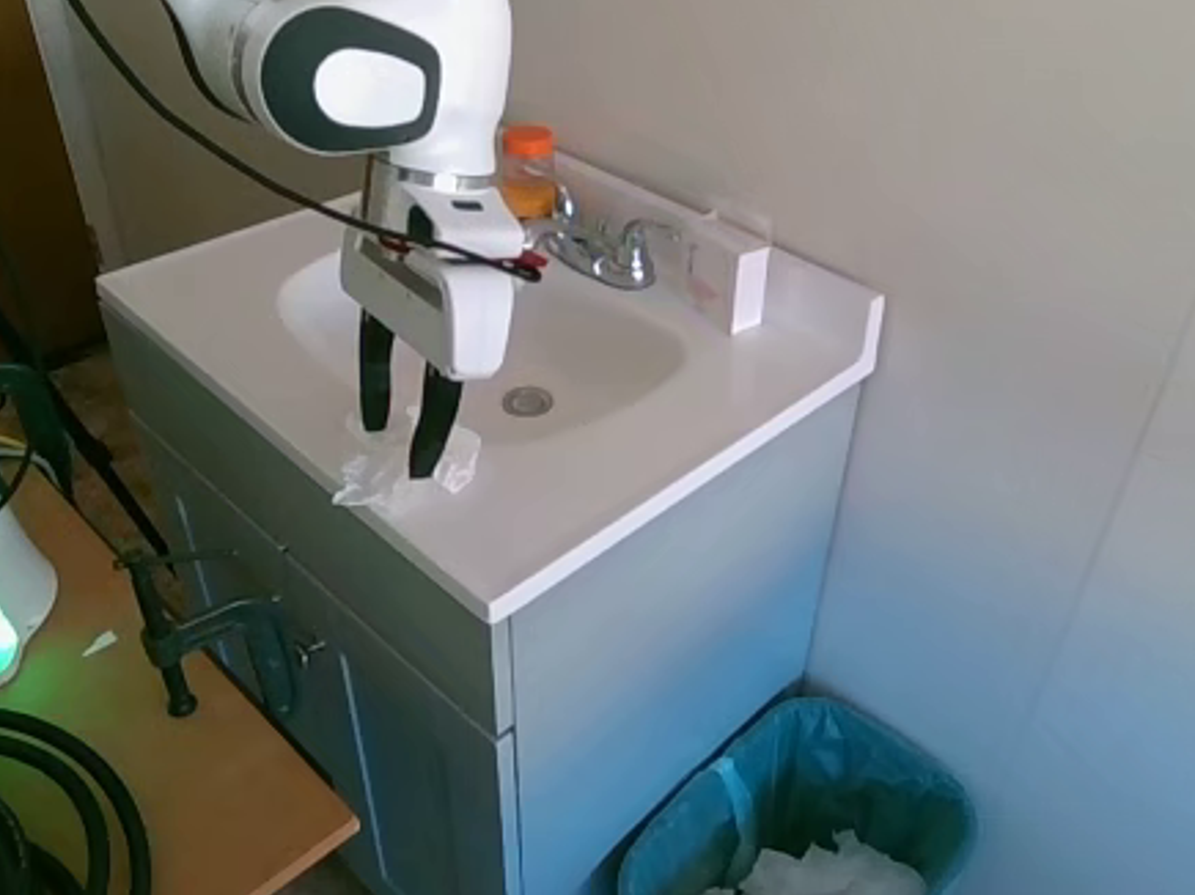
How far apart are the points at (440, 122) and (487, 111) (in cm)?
3.5
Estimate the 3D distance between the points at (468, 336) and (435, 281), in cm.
5.1
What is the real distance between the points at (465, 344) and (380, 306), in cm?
11.9
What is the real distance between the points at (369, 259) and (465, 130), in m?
0.144
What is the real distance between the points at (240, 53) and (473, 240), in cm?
17.5
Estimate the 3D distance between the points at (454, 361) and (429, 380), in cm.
5.1
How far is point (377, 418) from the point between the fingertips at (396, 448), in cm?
4.0
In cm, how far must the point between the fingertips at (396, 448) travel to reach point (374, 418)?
4.1
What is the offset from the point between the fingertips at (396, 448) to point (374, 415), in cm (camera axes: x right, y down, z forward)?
-2.2, -2.5, 2.4
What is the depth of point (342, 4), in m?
0.630
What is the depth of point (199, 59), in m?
0.697
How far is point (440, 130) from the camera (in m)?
0.701
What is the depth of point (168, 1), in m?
0.684
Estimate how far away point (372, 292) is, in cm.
79.8
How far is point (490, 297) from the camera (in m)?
0.704
